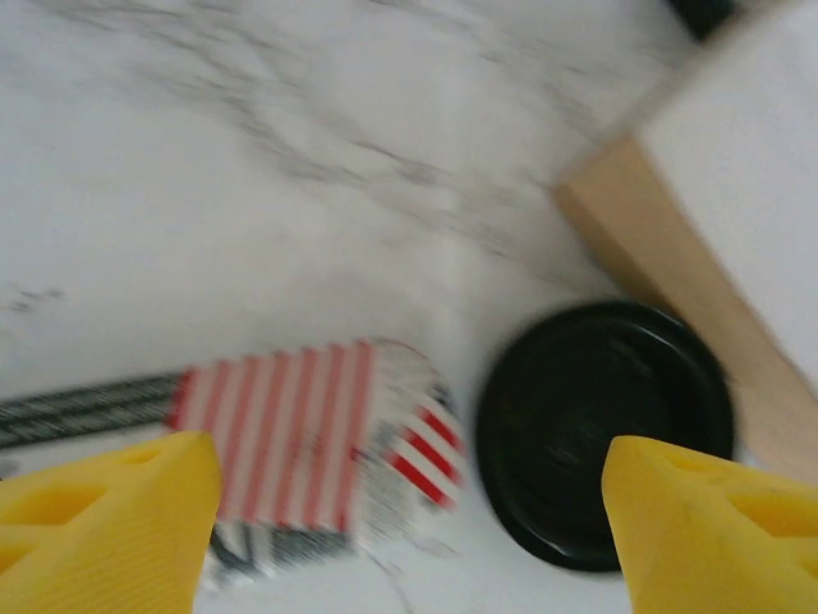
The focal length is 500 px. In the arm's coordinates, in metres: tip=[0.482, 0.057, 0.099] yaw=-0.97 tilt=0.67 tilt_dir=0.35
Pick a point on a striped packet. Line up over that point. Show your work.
Striped packet: pixel (294, 441)
Where the gripper would land: (381, 430)
Offset right in the picture ≈ -0.024 m
Offset up in the picture ≈ -0.003 m
Picture right, in the arm's axes = (cos(yaw), sin(yaw)) = (cos(-0.97), sin(-0.97)) = (0.565, -0.825)
Picture up, in the arm's axes = (-sin(yaw), cos(yaw)) = (0.825, 0.565)
Move = offset right × picture right + offset up × picture up = -0.024 × (0.565, -0.825) + (-0.003) × (0.825, 0.565) = (-0.016, 0.018) m
Goal = tip + move = (0.482, 0.057) + (-0.016, 0.018) = (0.466, 0.075) m
Distance to move = √((-0.016)² + 0.018²) = 0.024 m
Lined up before the move (within 0.02 m)? 0.024 ≥ 0.02, so no
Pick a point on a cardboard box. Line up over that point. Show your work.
Cardboard box: pixel (652, 243)
Where the gripper would land: (381, 430)
Offset right in the picture ≈ 0.087 m
Offset up in the picture ≈ 0.058 m
Picture right, in the arm's axes = (cos(yaw), sin(yaw)) = (cos(-0.97), sin(-0.97)) = (0.565, -0.825)
Picture up, in the arm's axes = (-sin(yaw), cos(yaw)) = (0.825, 0.565)
Move = offset right × picture right + offset up × picture up = 0.087 × (0.565, -0.825) + 0.058 × (0.825, 0.565) = (0.097, -0.039) m
Goal = tip + move = (0.482, 0.057) + (0.097, -0.039) = (0.579, 0.018) m
Distance to move = √(0.097² + (-0.039)²) = 0.105 m
Lined up before the move (within 0.02 m)? 0.105 ≥ 0.02, so no
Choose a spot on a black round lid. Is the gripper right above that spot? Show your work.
Black round lid: pixel (607, 429)
Where the gripper would land: (381, 430)
Offset right in the picture ≈ 0.080 m
Offset up in the picture ≈ -0.003 m
Picture right, in the arm's axes = (cos(yaw), sin(yaw)) = (cos(-0.97), sin(-0.97)) = (0.565, -0.825)
Picture up, in the arm's axes = (-sin(yaw), cos(yaw)) = (0.825, 0.565)
Move = offset right × picture right + offset up × picture up = 0.080 × (0.565, -0.825) + (-0.003) × (0.825, 0.565) = (0.043, -0.068) m
Goal = tip + move = (0.482, 0.057) + (0.043, -0.068) = (0.525, -0.011) m
Distance to move = √(0.043² + (-0.068)²) = 0.080 m
Lined up (within 0.02 m)? 0.080 ≥ 0.02, so no
